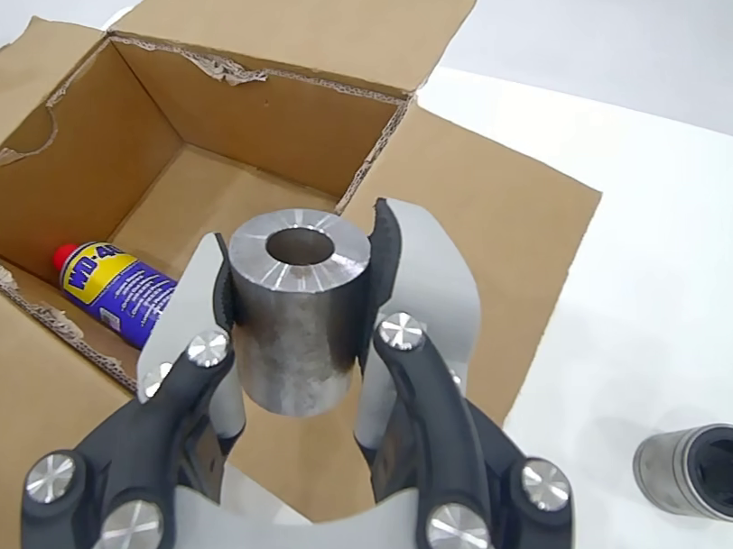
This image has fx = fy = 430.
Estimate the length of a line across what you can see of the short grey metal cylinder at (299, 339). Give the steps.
Physical size: about 5.9 cm
Edge pixels: (299, 209), (299, 416)
Size in the image = 416 - 209 = 207 px
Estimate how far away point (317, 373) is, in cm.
11.6
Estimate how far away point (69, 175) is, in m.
0.41
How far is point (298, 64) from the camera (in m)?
0.31
